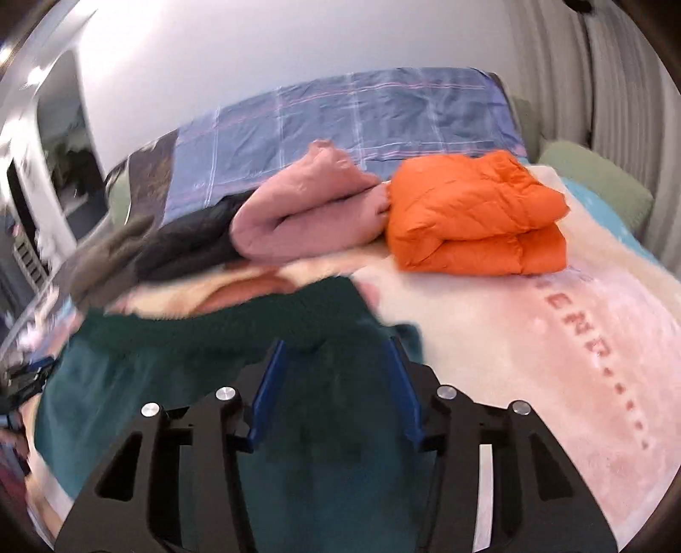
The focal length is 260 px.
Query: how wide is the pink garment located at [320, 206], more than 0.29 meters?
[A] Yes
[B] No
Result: B
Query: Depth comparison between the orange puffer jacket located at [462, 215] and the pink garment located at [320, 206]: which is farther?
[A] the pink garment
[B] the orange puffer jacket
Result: A
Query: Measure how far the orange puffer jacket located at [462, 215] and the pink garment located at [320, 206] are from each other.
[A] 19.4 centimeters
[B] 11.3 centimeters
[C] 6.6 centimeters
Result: A
